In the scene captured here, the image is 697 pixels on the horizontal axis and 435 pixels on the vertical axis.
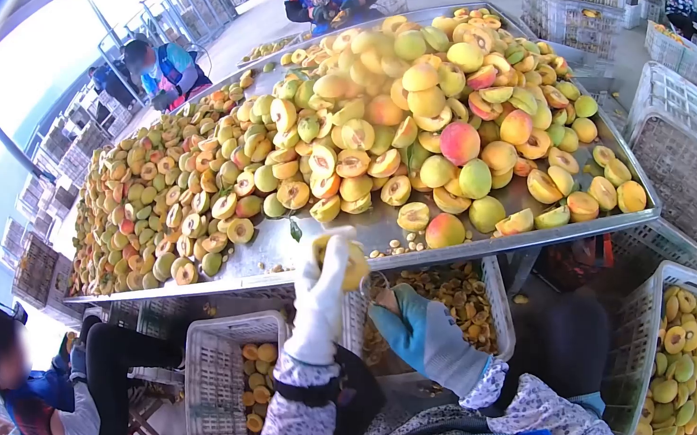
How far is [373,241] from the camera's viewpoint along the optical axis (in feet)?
1.665

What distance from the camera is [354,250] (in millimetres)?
353

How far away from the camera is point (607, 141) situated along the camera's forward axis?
410mm

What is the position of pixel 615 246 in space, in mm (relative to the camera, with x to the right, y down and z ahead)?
(801, 68, 601)

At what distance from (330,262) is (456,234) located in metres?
0.216

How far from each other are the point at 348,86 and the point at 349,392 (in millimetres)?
523

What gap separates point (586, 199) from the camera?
35.9 cm

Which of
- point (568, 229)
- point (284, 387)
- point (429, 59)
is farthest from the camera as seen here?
point (429, 59)

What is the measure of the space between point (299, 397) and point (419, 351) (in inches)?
6.12

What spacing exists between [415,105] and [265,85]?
0.998 m

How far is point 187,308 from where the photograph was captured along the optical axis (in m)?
1.134

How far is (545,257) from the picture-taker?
63.2cm

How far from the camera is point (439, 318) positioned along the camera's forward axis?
301 mm

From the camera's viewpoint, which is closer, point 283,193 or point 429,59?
point 429,59

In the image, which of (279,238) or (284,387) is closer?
(284,387)

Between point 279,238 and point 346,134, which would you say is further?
point 279,238

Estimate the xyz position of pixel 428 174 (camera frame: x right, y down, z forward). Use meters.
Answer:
(0.133, -0.074, 0.476)

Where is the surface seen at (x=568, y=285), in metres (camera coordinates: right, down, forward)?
(0.561, 0.167, 0.578)

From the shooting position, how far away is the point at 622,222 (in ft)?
1.020

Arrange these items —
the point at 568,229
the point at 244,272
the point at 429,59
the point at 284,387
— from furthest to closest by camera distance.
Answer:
the point at 244,272
the point at 429,59
the point at 568,229
the point at 284,387

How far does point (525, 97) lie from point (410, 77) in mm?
201

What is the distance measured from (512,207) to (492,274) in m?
0.153

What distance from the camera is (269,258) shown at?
0.572 m
